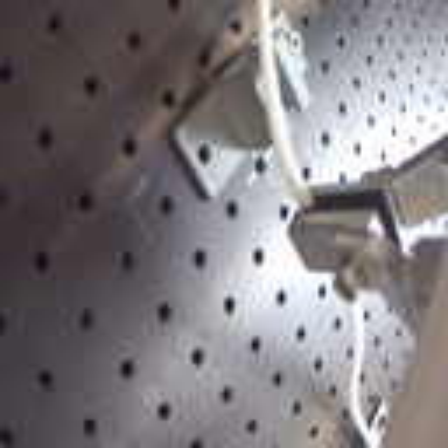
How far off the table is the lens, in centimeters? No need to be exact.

14 centimeters.

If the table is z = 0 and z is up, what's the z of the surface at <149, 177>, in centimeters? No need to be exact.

0 centimeters.

